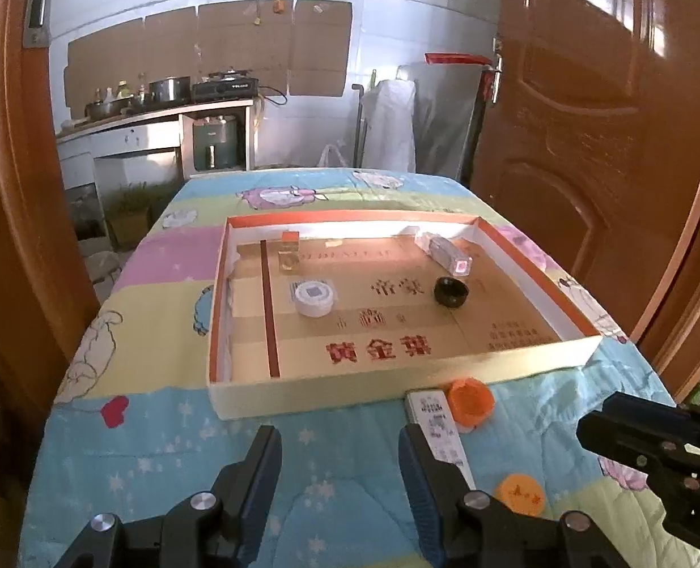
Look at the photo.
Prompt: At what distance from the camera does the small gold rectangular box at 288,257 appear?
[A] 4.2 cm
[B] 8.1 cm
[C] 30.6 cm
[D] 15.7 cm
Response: [C] 30.6 cm

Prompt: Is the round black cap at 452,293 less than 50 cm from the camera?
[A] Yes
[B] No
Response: [A] Yes

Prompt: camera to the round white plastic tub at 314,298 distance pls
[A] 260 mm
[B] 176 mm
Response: [A] 260 mm

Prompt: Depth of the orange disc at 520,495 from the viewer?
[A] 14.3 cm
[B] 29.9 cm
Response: [A] 14.3 cm

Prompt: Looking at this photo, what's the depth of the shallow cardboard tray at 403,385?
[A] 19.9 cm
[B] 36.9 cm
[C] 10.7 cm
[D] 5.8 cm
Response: [A] 19.9 cm

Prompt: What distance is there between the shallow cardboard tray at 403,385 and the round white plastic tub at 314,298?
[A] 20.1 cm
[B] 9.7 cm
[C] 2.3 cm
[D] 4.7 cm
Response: [B] 9.7 cm

